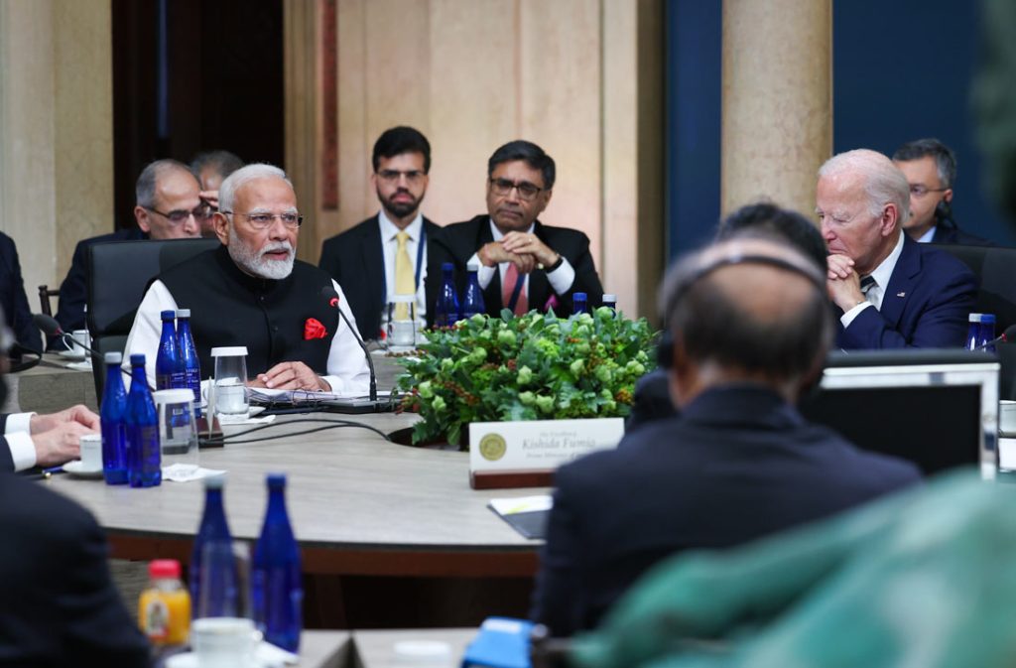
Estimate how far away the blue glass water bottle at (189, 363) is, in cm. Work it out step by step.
Edge pixels: (180, 308), (200, 416)
Physical span ≈ 28.0 cm
Span in the image = √((200 − 180)² + (416 − 308)²) = 110 px
Focal length ≈ 2920 px
Distance = focal length × physical span / span in the image = 2920 × 28.0 / 110 = 743.3 cm
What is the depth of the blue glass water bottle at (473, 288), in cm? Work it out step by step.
Edge pixels: (470, 264), (473, 316)
Physical span ≈ 18.4 cm
Span in the image = √((473 − 470)² + (316 − 264)²) = 52 px
Distance = focal length × physical span / span in the image = 2920 × 18.4 / 52 = 1033.2 cm
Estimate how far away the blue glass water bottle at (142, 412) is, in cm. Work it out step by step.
Edge pixels: (140, 354), (145, 488)
Physical span ≈ 27.1 cm
Span in the image = √((145 − 140)² + (488 − 354)²) = 134 px
Distance = focal length × physical span / span in the image = 2920 × 27.1 / 134 = 590.5 cm
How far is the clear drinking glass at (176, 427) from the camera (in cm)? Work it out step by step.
Edge pixels: (173, 389), (183, 462)
Physical span ≈ 16.6 cm
Span in the image = √((183 − 173)² + (462 − 389)²) = 74 px
Distance = focal length × physical span / span in the image = 2920 × 16.6 / 74 = 655.0 cm
